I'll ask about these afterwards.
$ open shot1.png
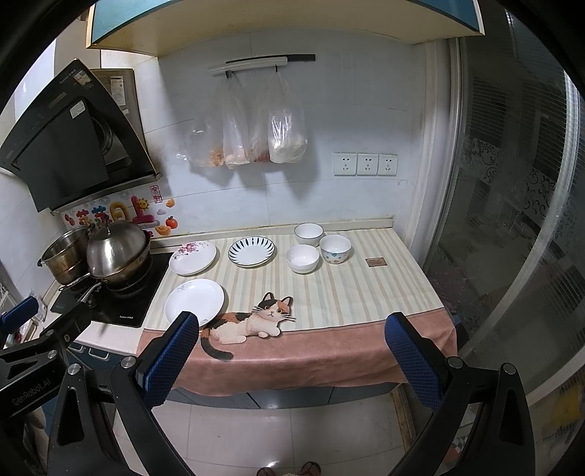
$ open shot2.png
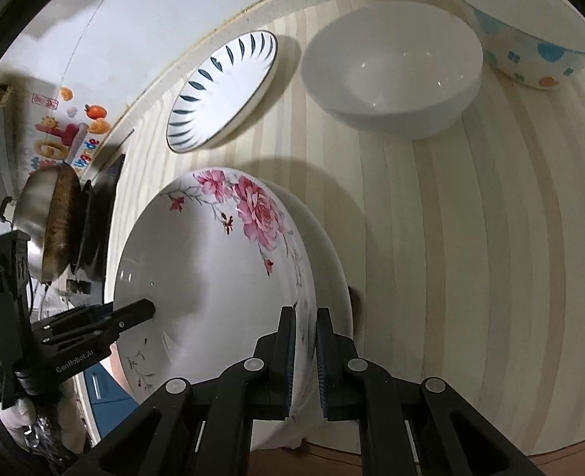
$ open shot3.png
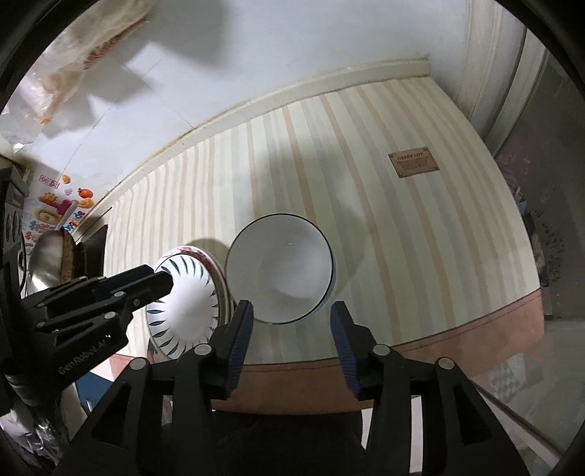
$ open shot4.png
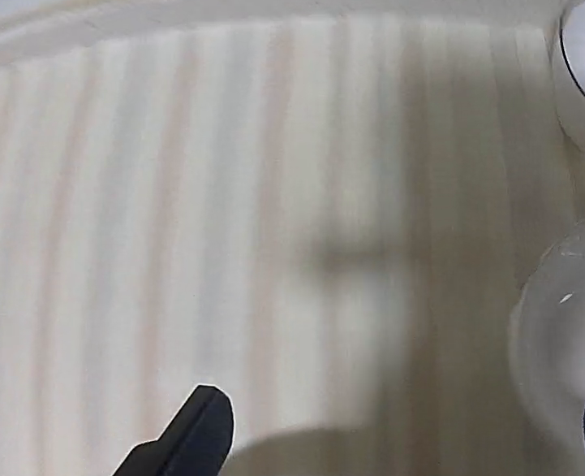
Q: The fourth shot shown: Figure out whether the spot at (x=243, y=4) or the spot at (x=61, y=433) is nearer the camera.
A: spot at (x=61, y=433)
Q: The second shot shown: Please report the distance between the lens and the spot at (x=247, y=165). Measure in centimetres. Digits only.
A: 21.8
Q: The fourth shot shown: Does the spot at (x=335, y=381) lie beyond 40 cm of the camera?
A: No
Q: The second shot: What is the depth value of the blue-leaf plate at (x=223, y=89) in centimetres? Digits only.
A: 26.8
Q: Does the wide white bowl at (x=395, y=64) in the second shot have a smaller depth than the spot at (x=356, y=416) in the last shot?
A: Yes
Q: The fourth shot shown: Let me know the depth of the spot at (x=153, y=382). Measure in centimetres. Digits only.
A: 25.5
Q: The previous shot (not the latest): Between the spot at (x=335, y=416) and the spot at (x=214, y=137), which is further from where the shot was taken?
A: spot at (x=214, y=137)
